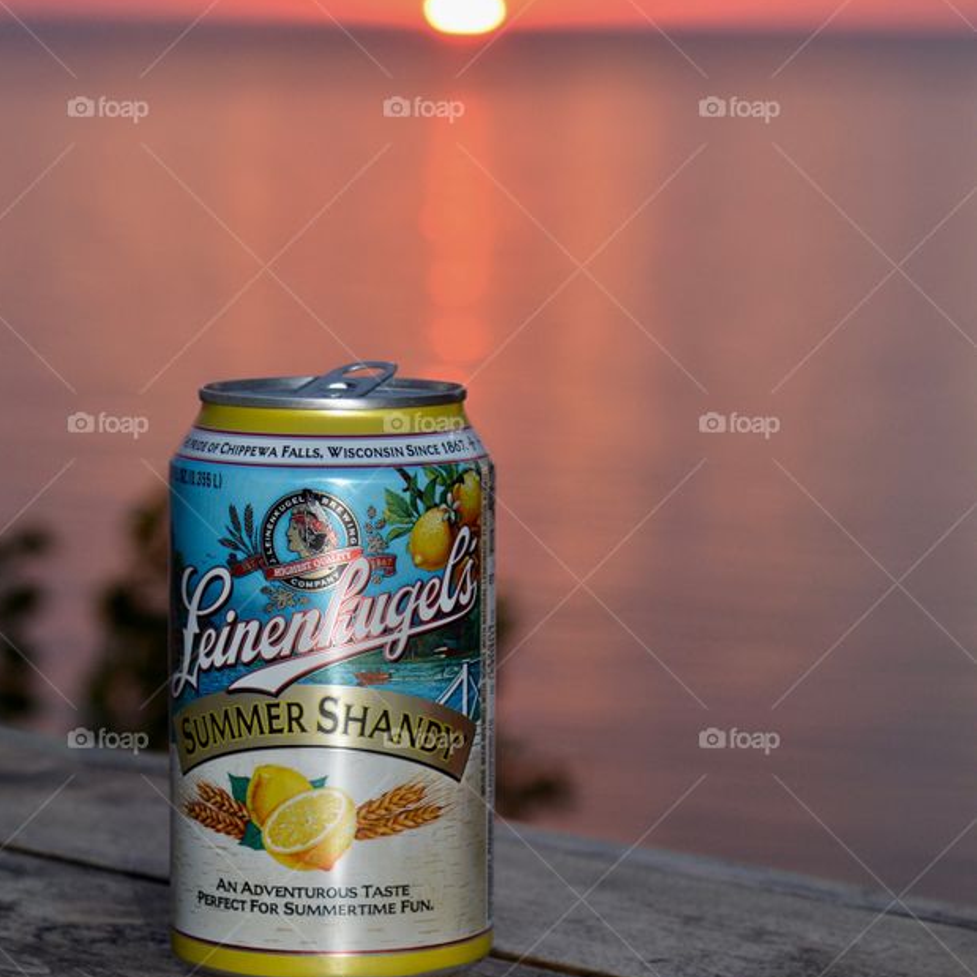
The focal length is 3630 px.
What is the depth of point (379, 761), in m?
0.718
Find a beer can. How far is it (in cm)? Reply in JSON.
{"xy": [329, 688], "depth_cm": 71.7}
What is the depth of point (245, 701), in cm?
72.2
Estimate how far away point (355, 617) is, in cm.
71.5
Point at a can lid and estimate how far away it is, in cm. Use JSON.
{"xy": [335, 389], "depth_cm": 72.9}
